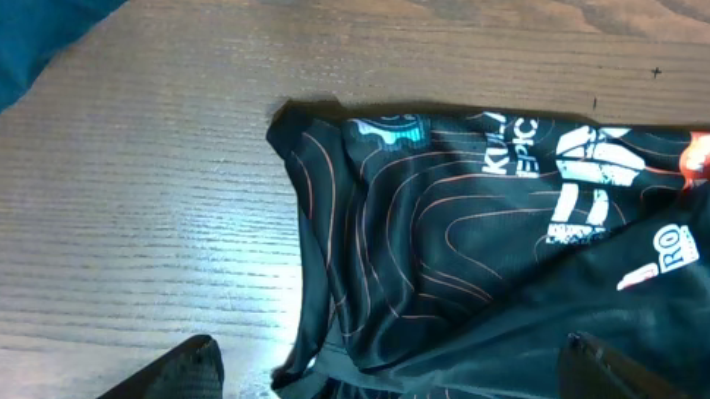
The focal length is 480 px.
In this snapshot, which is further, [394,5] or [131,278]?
[131,278]

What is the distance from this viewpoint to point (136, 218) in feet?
0.812

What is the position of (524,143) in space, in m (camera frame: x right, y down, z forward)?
(0.089, -0.029, 0.243)

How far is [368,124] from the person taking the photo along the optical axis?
0.231 metres

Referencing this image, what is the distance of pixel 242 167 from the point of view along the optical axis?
0.245m

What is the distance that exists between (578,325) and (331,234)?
0.152 meters

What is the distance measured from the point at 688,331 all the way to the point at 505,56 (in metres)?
0.198

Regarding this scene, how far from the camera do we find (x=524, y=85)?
24.3 centimetres

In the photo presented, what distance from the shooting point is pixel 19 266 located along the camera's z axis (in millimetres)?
250

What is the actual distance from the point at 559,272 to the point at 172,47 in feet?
0.752

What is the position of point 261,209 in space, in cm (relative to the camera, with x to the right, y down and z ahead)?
(-4.8, 0.5, 25.1)

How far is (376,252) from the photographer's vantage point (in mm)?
242

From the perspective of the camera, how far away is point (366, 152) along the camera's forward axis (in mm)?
234

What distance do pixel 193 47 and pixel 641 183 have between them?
0.808 feet

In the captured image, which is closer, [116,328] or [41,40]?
[41,40]

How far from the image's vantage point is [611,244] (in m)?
0.253

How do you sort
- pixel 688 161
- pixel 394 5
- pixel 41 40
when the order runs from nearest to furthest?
pixel 41 40
pixel 394 5
pixel 688 161

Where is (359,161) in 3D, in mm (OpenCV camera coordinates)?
(3, -19, 235)

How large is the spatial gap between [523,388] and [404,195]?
133 mm

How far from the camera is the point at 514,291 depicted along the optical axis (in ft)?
0.843

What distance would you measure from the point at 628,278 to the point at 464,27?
0.165 metres

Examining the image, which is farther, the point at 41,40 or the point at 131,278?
the point at 131,278

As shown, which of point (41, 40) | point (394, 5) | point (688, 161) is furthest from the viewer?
point (688, 161)
